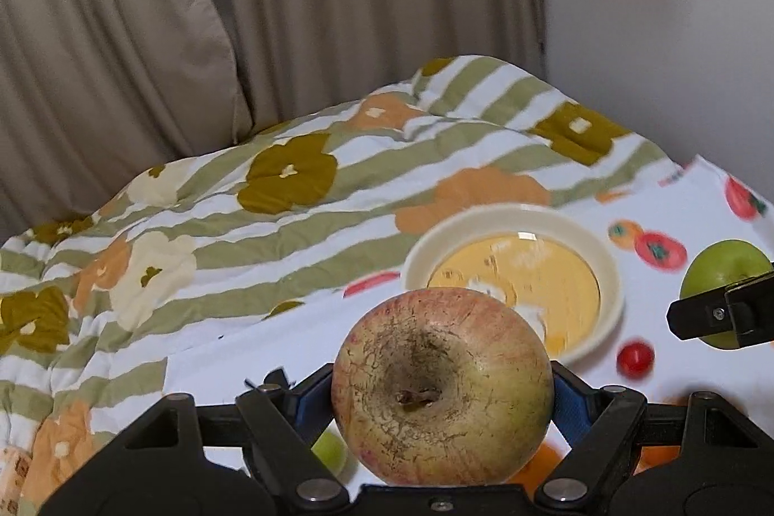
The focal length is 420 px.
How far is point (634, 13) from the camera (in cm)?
88.7
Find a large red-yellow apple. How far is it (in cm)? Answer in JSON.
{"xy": [442, 385], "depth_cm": 11.3}
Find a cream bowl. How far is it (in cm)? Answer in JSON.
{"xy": [608, 267], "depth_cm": 36.6}
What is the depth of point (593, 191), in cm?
76.1
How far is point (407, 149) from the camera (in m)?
0.878
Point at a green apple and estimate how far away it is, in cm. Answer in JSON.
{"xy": [722, 267], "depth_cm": 15.8}
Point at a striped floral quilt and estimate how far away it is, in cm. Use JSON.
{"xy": [224, 200], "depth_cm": 90.4}
